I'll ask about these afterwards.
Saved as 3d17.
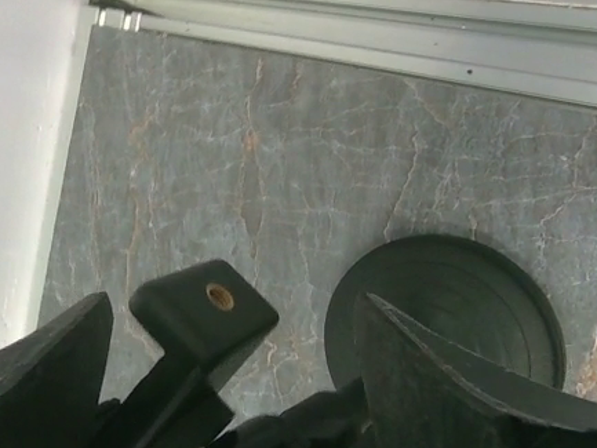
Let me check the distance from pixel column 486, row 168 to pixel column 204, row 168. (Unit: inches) 6.7in
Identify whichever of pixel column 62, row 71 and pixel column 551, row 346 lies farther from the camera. Pixel column 62, row 71
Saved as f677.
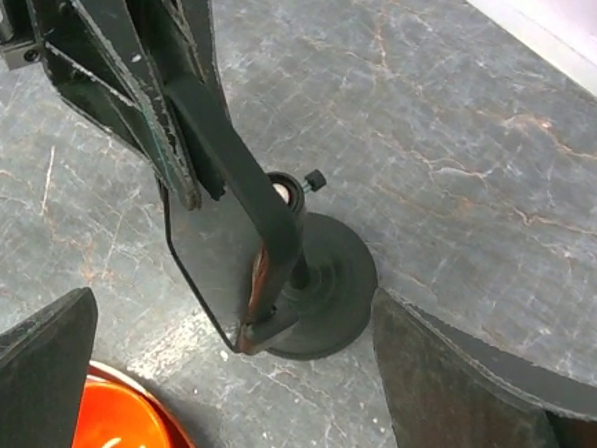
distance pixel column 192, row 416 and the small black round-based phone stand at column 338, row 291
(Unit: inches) 5.6in
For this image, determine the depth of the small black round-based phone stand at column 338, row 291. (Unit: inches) 15.7in
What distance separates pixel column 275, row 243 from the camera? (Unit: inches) 6.4in
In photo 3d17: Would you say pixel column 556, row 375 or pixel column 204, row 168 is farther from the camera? Pixel column 204, row 168
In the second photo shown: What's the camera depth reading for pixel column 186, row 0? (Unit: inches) 6.7in
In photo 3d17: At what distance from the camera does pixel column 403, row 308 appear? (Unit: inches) 10.6in
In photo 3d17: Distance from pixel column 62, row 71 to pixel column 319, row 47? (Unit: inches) 9.4in
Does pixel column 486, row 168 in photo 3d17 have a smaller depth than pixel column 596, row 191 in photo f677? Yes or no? Yes
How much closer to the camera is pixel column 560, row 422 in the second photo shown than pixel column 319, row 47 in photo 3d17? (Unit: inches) 9.3in
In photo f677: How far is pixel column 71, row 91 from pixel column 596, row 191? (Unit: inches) 14.8in
